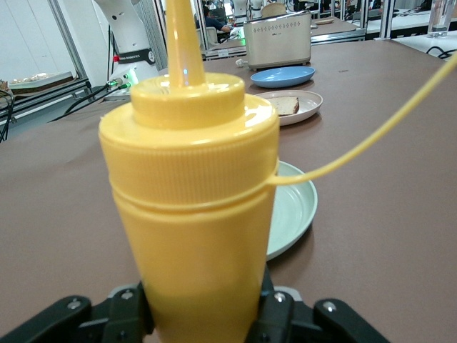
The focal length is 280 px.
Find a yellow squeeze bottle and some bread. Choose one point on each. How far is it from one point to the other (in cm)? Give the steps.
Yellow squeeze bottle: pixel (191, 163), depth: about 7.1 cm
Bread: pixel (288, 105), depth: about 59.4 cm
Difference across the image: about 19.6 cm
Depth difference = 59.4 - 7.1 = 52.3 cm
Straight-line distance = sqrt(difference across the image^2 + depth difference^2) = sqrt(19.6^2 + 52.3^2) = 55.9 cm
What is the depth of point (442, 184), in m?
0.312
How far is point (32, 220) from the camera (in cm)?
37.7
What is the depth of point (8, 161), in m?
0.608
